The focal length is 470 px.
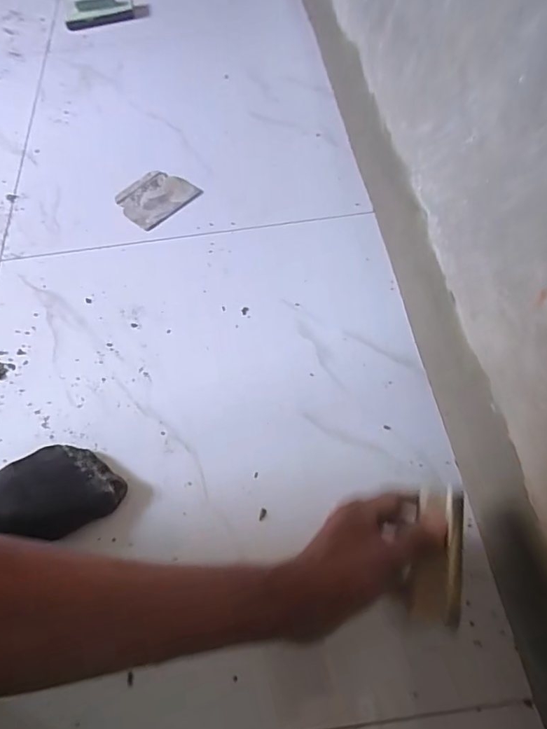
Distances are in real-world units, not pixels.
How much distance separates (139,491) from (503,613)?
0.38m

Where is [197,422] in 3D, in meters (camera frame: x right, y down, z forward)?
(-0.088, 0.068, 0.551)

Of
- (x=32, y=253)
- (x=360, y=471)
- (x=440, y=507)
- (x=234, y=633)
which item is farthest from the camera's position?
(x=32, y=253)

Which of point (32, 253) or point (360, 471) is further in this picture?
point (32, 253)

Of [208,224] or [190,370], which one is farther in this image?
[208,224]

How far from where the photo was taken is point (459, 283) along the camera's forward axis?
0.45m

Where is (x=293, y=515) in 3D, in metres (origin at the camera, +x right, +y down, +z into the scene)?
(0.020, 0.156, 0.487)

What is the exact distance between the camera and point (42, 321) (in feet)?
2.10

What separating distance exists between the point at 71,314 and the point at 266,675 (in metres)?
0.49

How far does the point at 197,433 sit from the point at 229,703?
0.26m

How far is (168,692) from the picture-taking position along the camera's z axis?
0.41 metres

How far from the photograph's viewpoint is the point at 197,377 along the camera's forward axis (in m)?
0.58

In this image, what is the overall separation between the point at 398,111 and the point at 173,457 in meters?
0.48

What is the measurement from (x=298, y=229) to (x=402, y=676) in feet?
1.85

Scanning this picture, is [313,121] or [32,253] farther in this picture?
[313,121]

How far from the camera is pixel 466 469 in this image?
492 millimetres

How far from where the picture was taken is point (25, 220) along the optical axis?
738 millimetres

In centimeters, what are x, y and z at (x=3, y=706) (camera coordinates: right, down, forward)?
(-23.4, 29.6, 40.9)

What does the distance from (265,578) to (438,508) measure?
15.4 cm

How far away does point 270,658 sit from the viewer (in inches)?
16.46

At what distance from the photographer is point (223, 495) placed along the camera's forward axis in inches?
19.68

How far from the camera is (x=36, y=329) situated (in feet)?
2.08

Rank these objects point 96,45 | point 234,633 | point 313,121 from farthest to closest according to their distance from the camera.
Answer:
point 96,45, point 313,121, point 234,633
